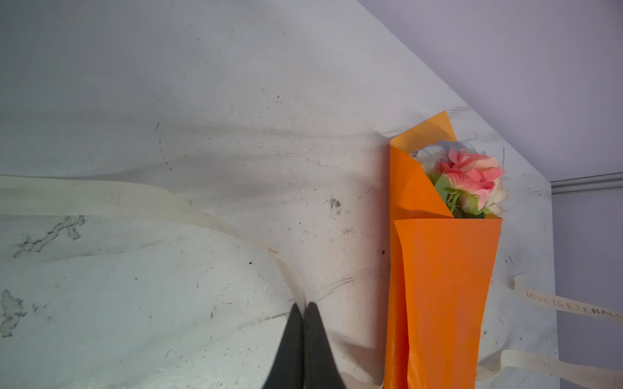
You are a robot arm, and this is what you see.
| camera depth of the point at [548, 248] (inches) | 22.4 |
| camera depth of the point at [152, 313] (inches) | 7.2 |
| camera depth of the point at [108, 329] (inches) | 6.6 |
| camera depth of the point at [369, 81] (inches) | 13.3 |
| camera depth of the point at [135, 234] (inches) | 7.2 |
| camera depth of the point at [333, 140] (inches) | 11.4 |
